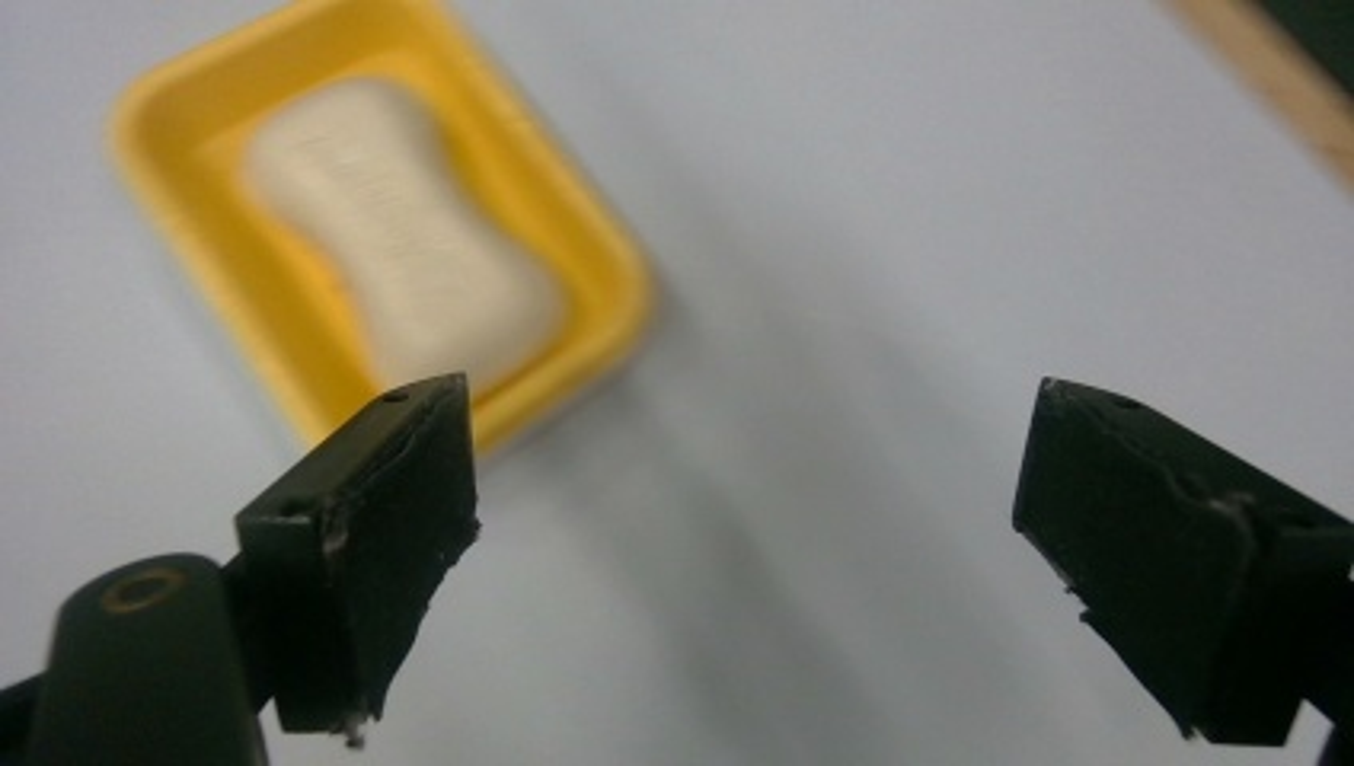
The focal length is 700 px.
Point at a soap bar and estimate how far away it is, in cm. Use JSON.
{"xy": [458, 298], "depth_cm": 16.6}
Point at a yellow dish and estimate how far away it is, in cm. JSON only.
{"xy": [196, 106], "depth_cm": 18.4}
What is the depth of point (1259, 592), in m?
0.061
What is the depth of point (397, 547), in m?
0.074
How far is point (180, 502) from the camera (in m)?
0.185
